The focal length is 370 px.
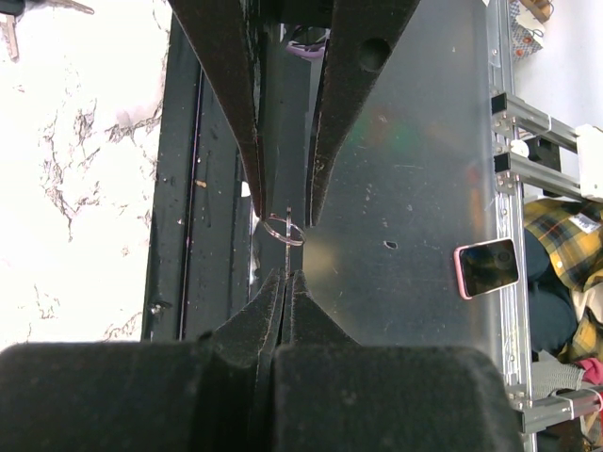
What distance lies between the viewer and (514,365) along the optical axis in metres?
0.608

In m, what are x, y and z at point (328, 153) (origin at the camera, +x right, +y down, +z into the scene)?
(0.008, -0.025, 0.121)

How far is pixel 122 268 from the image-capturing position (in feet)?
1.035

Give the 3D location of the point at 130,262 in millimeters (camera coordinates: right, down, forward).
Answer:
(-151, 28, 319)

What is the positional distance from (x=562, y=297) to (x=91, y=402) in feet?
3.193

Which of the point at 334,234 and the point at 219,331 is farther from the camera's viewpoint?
the point at 334,234

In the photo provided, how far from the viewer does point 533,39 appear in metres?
2.029

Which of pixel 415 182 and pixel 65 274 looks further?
pixel 415 182

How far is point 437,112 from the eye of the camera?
57.1cm

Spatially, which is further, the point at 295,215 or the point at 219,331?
the point at 295,215

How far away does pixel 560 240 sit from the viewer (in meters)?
0.781

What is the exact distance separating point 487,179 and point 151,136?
535mm

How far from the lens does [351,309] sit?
439 millimetres

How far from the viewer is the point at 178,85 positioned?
36.1 centimetres

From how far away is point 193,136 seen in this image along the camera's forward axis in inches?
14.33

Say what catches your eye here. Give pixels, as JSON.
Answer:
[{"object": "loose key", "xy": [9, 33]}, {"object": "small wire ring", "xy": [285, 229]}]

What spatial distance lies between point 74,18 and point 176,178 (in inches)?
6.27

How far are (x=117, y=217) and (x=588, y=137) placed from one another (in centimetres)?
89.2
